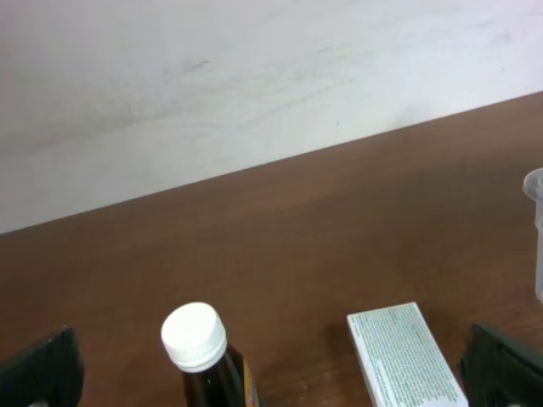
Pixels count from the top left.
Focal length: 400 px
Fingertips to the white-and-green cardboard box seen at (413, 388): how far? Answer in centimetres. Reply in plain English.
Straight-line range from the fingertips to the white-and-green cardboard box seen at (413, 388): 17.6 centimetres.
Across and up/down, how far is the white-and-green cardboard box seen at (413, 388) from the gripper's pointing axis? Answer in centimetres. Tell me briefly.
Shift 8.2 centimetres to the right and 12.6 centimetres down.
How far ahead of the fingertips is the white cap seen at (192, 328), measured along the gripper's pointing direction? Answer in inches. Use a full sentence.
Looking down the gripper's axis, the fingertips are behind the white cap seen at (192, 328) by 2.4 inches.
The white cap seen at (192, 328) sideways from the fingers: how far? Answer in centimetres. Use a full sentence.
Seen from the wrist camera, the white cap seen at (192, 328) is offset from the fingertips by 3.6 centimetres to the left.
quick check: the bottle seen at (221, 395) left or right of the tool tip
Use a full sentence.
Relative to the end effector, the bottle seen at (221, 395) falls on the left.
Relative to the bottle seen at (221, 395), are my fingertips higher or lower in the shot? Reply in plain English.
In the shot, the fingertips appear higher than the bottle seen at (221, 395).
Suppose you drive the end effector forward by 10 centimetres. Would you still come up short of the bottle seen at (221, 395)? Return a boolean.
False
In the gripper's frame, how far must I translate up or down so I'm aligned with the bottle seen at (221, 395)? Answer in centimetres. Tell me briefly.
It's 9.0 centimetres down in the gripper's frame.
